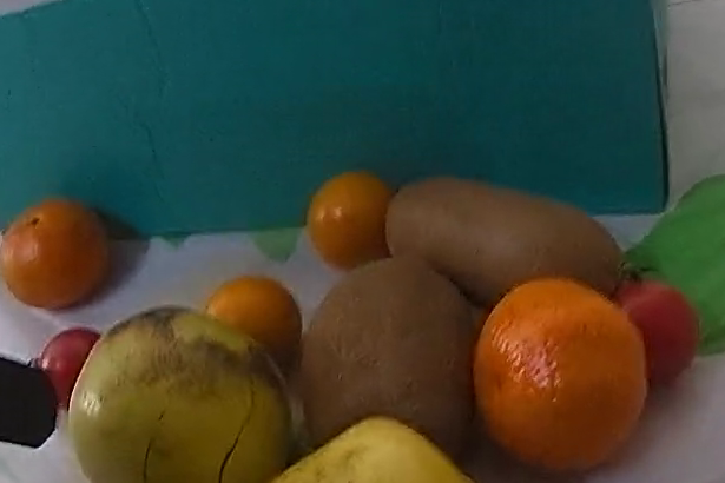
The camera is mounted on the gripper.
If this photo were rotated 180 degrees, would the small orange near (557, 354) end up right of centre?
Answer:
No.
If the small orange near (557, 354) gets towed away from the middle of the image, which side goes first, right or left?
Answer:
Right.
